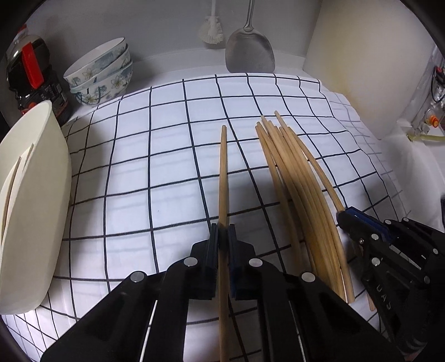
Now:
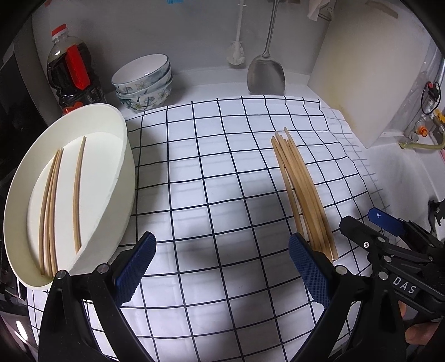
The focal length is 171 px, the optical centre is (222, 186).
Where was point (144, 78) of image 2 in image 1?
[90, 64]
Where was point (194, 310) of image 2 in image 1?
out of view
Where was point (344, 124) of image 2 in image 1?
[351, 110]
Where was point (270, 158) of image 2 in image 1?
[253, 153]
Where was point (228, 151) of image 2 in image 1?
[190, 145]
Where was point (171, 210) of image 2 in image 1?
[105, 236]
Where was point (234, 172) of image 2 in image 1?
[196, 176]
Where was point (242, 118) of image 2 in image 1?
[216, 101]
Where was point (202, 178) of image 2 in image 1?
[149, 187]
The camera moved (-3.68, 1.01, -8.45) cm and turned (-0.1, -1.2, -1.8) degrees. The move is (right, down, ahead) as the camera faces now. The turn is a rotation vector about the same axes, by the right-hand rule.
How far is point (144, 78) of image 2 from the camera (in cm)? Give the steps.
In image 1: (90, 64)
Lens distortion: too large to triangulate
Depth by eye ~ 21.5 cm
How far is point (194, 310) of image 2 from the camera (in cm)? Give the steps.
In image 1: out of view, so can't triangulate
Depth by eye ~ 14.7 cm
